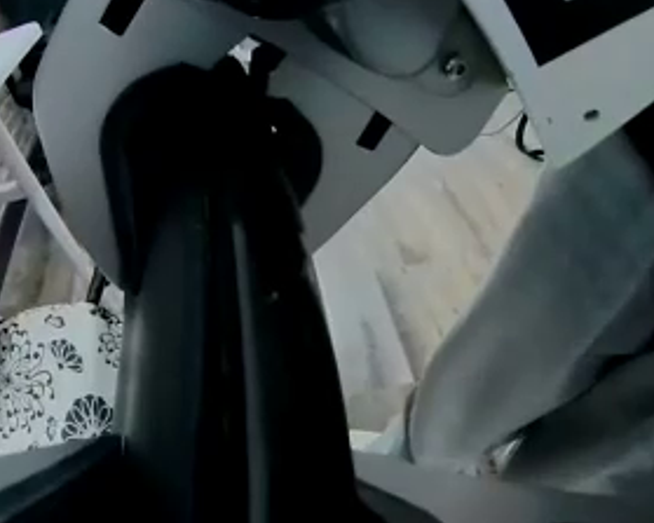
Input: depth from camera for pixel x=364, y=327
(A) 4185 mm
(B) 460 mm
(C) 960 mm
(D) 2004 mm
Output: C
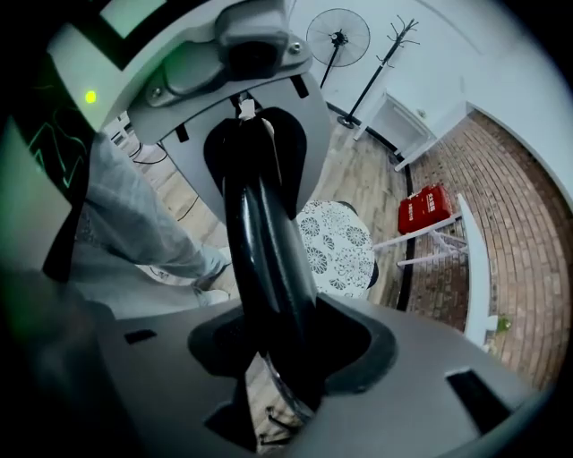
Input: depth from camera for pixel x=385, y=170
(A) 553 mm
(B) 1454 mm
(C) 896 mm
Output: B
